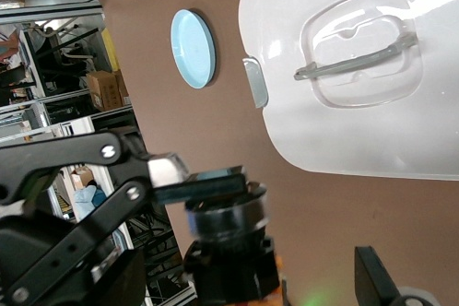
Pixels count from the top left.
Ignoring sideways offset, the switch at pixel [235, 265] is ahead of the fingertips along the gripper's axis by 18 mm.
